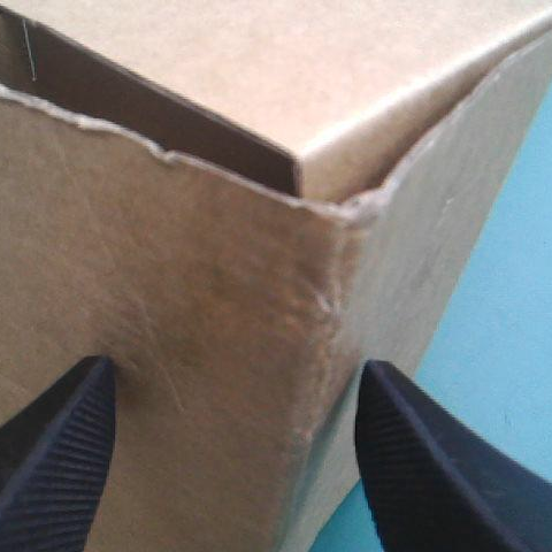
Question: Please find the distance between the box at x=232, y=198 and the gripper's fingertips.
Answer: 57 mm.

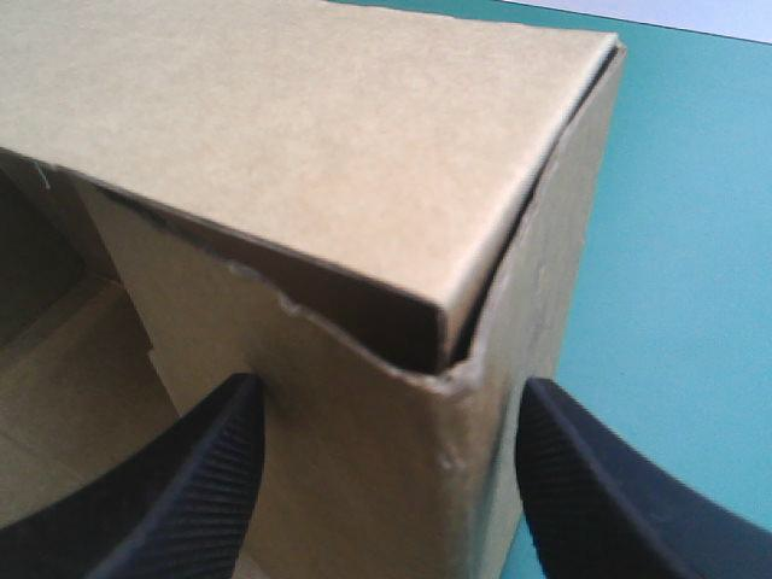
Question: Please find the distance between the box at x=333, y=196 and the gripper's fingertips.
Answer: 51 mm.

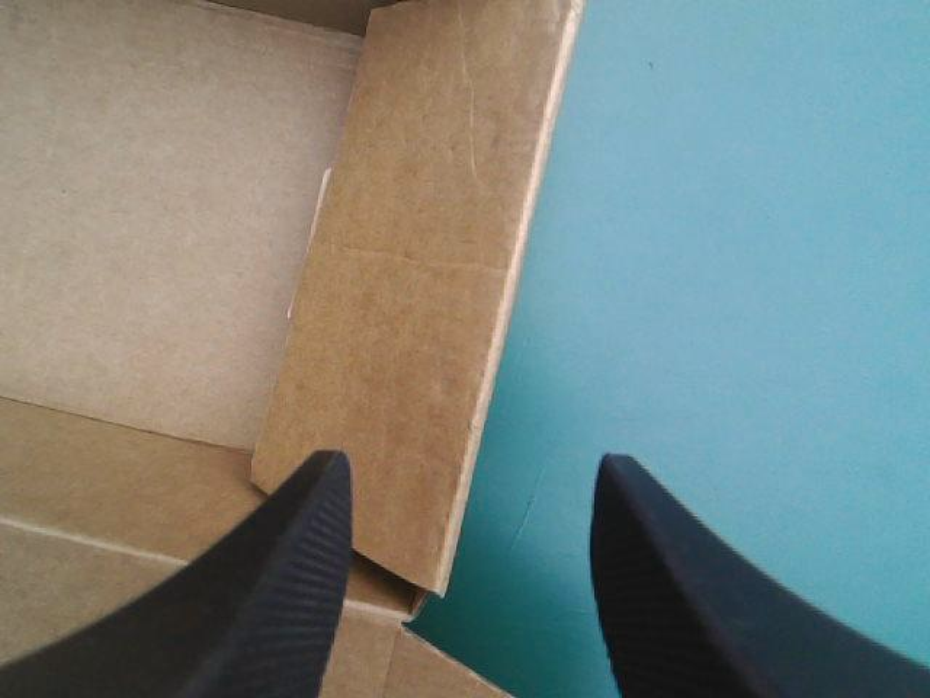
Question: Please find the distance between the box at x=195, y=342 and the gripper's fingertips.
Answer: 196 mm.

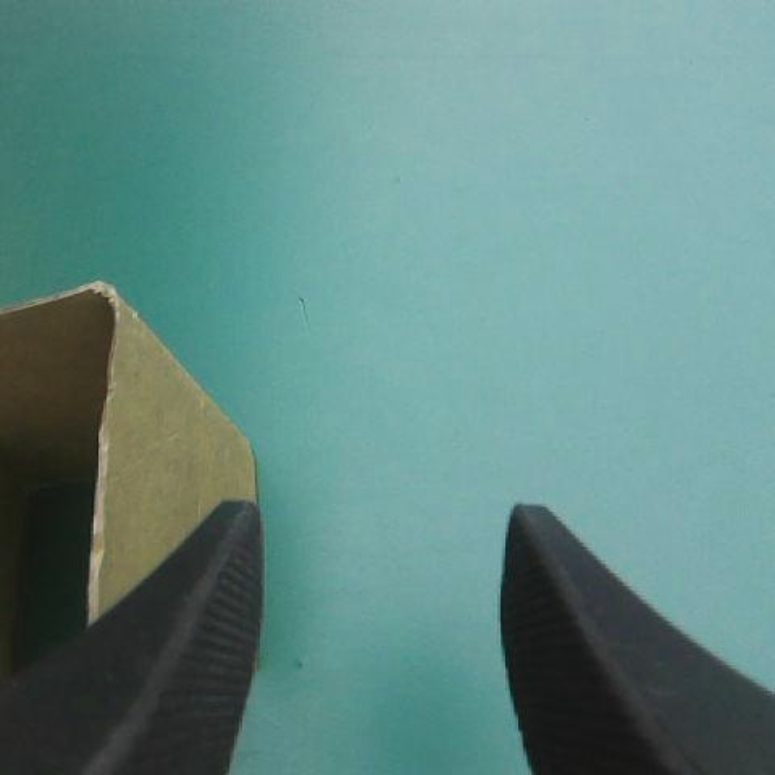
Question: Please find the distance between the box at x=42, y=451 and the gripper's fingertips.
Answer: 262 mm.

